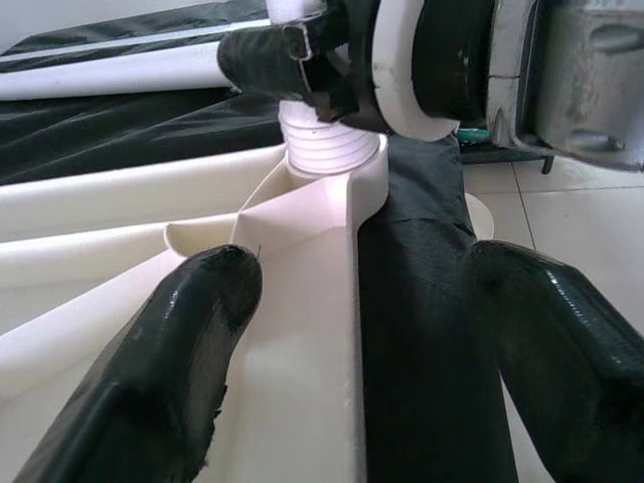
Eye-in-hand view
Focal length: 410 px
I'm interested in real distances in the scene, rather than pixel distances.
line length point x=434, y=188 to point x=381, y=106: 5 inches
range point x=97, y=239 to point x=101, y=360: 7 inches
point x=5, y=342 depth (from camera): 7 inches
